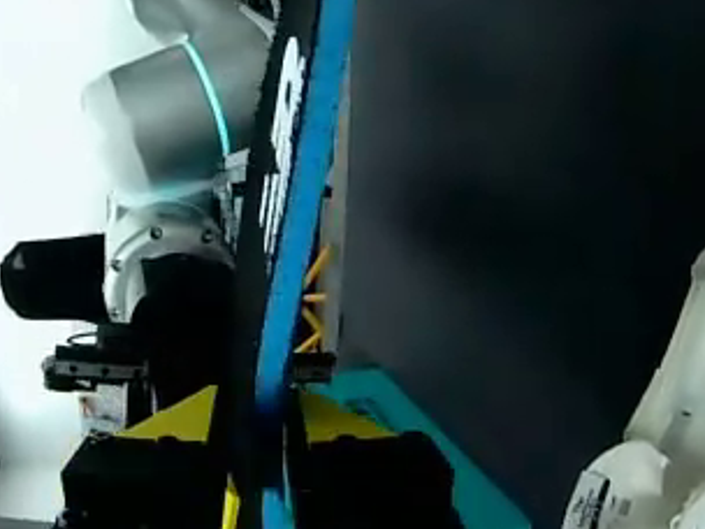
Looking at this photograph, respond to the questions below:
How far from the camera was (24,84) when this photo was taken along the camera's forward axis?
2.465 metres

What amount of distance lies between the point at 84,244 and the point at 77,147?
3.668 feet

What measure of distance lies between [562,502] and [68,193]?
10.356ft

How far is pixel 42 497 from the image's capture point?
2857mm

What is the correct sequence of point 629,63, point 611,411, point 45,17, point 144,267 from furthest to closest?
1. point 45,17
2. point 611,411
3. point 629,63
4. point 144,267

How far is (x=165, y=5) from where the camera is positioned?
14.88 inches

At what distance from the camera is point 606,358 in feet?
1.210

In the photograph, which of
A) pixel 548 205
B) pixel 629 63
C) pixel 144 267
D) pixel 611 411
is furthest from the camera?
pixel 548 205

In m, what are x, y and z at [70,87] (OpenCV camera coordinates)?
(-1.763, -1.107, 2.576)

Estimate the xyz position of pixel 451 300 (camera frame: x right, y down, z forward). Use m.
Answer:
(0.122, 0.046, 0.597)

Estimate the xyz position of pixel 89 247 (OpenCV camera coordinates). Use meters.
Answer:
(-1.167, -0.056, 1.963)

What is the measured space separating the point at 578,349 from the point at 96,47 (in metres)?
3.162

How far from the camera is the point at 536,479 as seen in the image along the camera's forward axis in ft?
1.425

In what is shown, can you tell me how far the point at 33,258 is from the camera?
6.210 ft

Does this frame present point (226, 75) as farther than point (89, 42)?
No

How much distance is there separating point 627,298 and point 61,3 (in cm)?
336.5

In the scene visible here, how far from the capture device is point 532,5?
0.415m

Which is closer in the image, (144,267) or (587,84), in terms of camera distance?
(144,267)

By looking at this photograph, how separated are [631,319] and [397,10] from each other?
55.8cm

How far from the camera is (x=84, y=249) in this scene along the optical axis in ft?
6.418

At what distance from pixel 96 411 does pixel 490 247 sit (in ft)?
11.515

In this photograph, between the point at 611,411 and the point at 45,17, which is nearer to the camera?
the point at 611,411

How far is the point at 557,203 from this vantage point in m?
0.423
